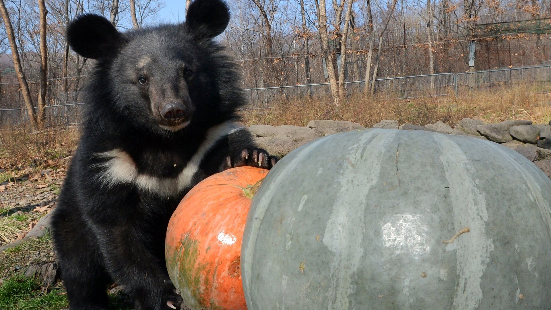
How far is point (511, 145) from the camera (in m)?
6.402
